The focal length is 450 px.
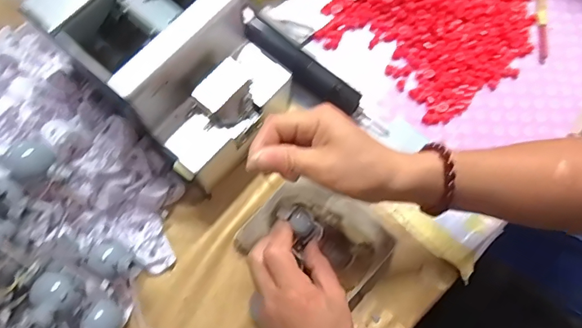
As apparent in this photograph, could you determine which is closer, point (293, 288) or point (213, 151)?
point (293, 288)

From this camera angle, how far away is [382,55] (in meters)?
0.52

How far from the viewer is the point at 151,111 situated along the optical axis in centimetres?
38.2

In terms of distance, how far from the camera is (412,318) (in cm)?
42.2

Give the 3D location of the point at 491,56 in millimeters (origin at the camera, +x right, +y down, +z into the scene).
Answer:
(221, -118, 509)

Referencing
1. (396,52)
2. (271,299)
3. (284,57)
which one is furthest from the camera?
(396,52)

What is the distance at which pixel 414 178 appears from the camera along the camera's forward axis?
32.5 centimetres

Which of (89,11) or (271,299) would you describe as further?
(89,11)

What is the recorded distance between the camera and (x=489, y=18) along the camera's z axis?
20.13 inches

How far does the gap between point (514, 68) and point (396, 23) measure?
0.456 feet

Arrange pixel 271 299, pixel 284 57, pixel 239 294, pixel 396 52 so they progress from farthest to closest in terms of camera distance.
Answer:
pixel 396 52
pixel 284 57
pixel 239 294
pixel 271 299

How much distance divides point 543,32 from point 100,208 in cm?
51.9

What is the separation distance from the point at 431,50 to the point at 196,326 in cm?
37.7

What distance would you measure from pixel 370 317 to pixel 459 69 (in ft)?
0.92

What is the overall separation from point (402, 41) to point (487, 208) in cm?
23.5

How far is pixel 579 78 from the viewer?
0.52 m

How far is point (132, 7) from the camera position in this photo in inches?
14.67

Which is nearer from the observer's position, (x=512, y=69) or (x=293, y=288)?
(x=293, y=288)

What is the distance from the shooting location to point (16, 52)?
47.3 cm

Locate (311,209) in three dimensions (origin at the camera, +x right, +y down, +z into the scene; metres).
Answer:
(0.019, 0.043, 0.418)

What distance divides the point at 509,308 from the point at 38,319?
48.3 cm

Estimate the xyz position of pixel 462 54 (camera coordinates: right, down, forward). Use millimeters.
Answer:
(185, -118, 498)

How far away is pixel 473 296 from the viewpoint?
538 millimetres
